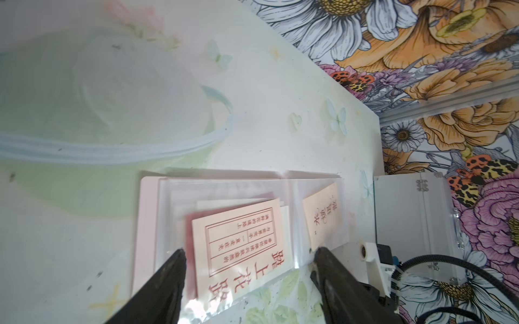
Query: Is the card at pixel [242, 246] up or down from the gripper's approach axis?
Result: Down.
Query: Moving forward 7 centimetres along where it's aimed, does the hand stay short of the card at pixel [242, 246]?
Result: Yes.
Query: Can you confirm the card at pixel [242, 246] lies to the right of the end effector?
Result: No.
